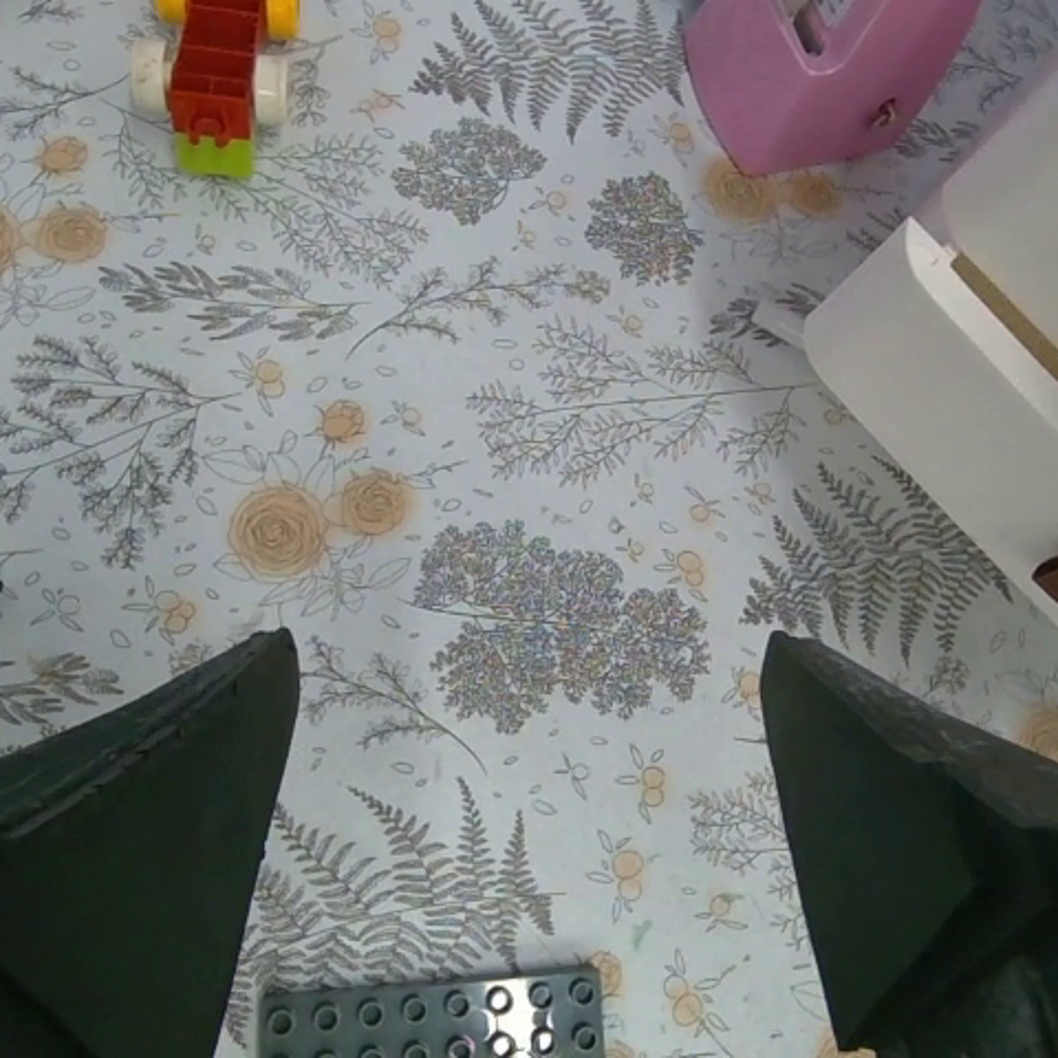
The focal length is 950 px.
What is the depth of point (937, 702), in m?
0.434
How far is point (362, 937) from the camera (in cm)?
36.2
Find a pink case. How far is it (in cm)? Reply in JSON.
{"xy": [816, 89], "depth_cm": 43.7}
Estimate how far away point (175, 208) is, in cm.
42.1
